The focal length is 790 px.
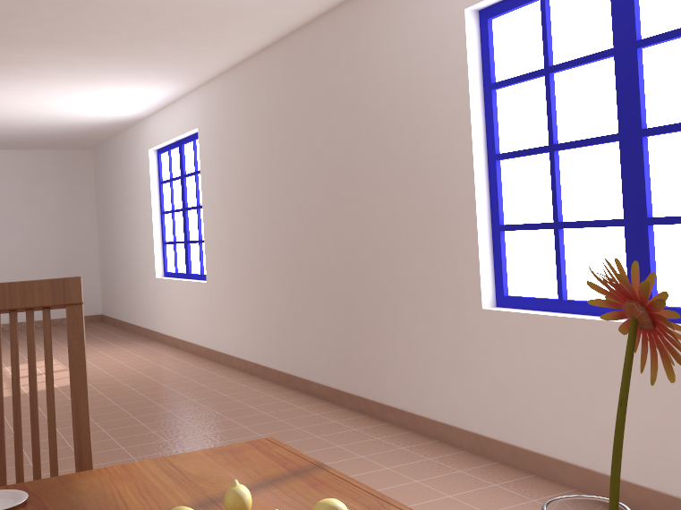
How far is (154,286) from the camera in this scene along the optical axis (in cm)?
889

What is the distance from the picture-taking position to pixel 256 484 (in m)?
1.24

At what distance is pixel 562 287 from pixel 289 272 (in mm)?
2595

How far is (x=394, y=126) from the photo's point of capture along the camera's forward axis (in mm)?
4371

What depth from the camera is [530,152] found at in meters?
3.57

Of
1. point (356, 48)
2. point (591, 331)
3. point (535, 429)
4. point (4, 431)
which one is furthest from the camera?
point (356, 48)

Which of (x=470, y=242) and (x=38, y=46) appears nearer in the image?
(x=470, y=242)

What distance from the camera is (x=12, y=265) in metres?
10.9

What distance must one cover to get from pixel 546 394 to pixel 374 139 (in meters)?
1.81

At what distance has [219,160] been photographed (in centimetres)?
681

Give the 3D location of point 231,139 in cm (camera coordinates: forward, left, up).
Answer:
(654, 91, 96)

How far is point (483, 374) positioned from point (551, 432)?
476 mm

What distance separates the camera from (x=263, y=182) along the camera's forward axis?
236 inches

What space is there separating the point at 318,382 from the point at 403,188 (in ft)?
5.59

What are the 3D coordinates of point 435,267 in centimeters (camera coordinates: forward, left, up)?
(412, -49, -7)

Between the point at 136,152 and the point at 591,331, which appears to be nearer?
the point at 591,331

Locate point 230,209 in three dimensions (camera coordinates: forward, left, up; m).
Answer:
(6.65, 0.93, 0.38)

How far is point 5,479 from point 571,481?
2.51 metres

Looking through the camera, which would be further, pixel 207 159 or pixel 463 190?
pixel 207 159

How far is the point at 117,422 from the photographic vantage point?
496 centimetres

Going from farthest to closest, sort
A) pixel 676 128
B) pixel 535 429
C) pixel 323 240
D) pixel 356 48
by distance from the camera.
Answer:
pixel 323 240
pixel 356 48
pixel 535 429
pixel 676 128

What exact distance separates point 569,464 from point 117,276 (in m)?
8.11

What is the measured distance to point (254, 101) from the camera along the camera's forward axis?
6057 mm
